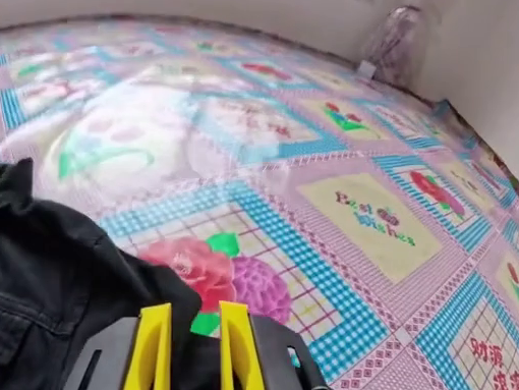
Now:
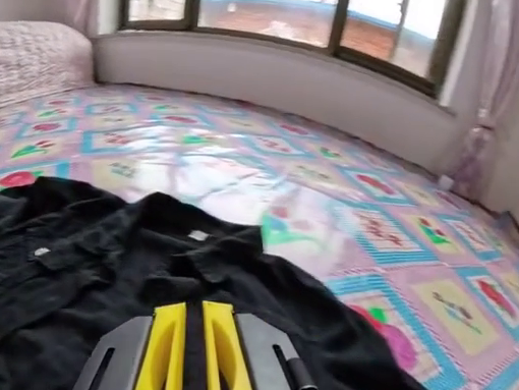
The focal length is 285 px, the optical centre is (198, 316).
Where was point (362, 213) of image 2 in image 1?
[235, 104]
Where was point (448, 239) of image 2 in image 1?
[366, 125]
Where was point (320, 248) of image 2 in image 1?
[144, 162]
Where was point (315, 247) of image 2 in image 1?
[138, 163]
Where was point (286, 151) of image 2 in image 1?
[148, 53]
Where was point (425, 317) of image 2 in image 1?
[318, 233]
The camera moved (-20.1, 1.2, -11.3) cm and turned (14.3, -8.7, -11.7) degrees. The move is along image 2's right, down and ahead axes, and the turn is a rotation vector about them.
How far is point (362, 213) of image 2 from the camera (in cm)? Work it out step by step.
Match in image 1: (235, 104)
Lens distortion: too large to triangulate
Estimated depth: about 60.8 cm
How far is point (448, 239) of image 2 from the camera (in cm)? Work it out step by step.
Match in image 1: (366, 125)
Lens distortion: too large to triangulate
Estimated depth: about 62.7 cm
